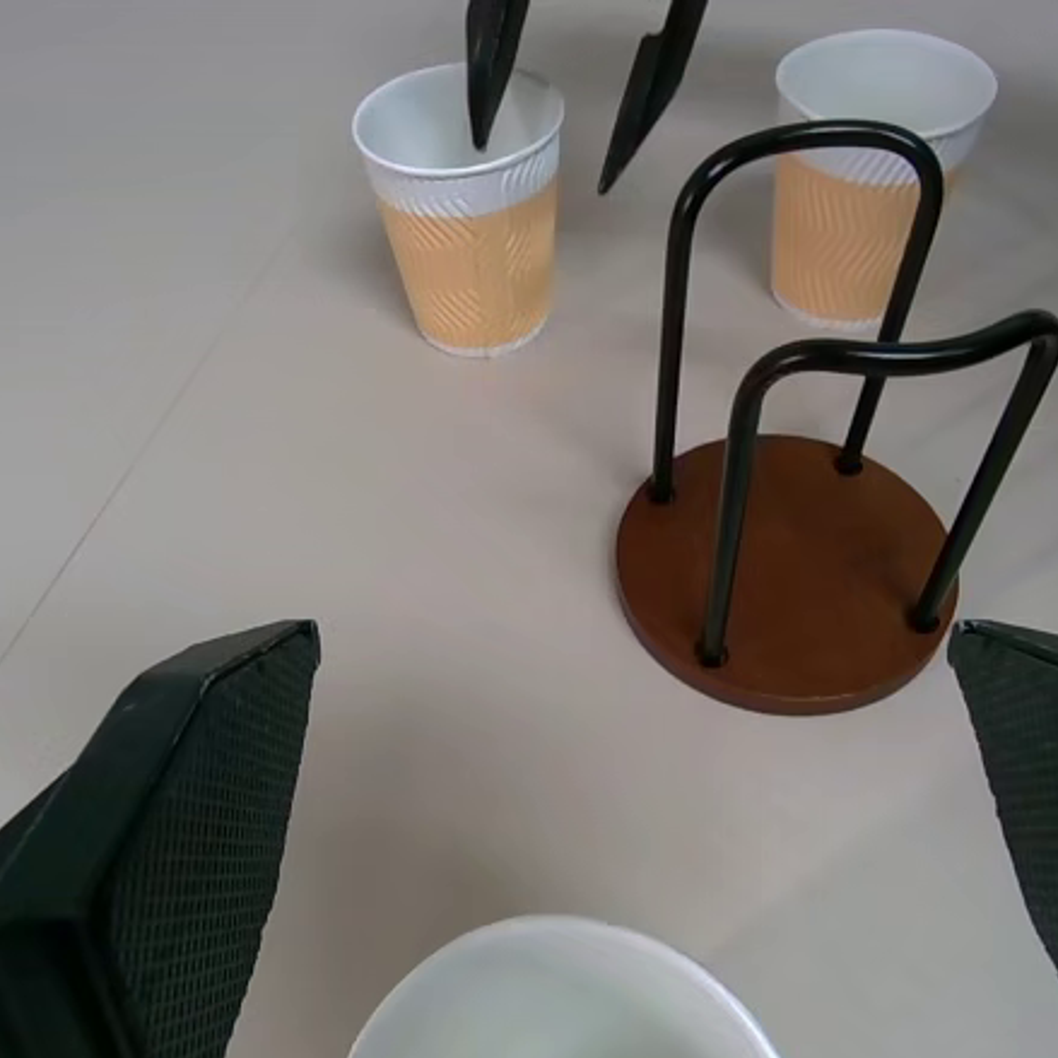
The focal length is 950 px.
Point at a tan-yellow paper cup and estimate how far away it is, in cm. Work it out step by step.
Position in the image: (468, 215)
Opposite edges: (443, 351), (461, 65)
Size in the image = √((461 − 443)² + (351 − 65)²) = 287 px
Real size ≈ 10.3 cm
Distance = focal length × real size / size in the image = 950 × 10.3 / 287 = 34.1 cm
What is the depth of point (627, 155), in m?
0.323
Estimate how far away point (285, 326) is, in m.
0.395
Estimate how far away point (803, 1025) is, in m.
0.225
